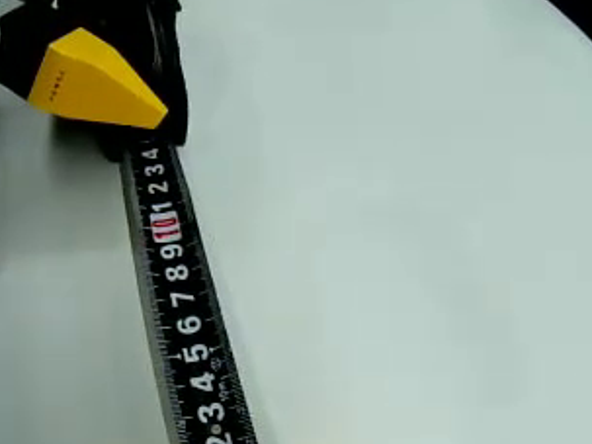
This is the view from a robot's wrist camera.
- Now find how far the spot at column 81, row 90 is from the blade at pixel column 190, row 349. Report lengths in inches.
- Estimated: 3.9 in.
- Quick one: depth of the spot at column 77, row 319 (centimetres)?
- 13.8 cm or so.
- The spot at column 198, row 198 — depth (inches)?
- About 6.7 in from the camera.
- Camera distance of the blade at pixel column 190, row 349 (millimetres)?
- I'd estimate 118 mm.
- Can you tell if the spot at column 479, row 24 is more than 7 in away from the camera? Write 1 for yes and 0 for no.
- 1
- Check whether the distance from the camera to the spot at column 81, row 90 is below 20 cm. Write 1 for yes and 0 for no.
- 1
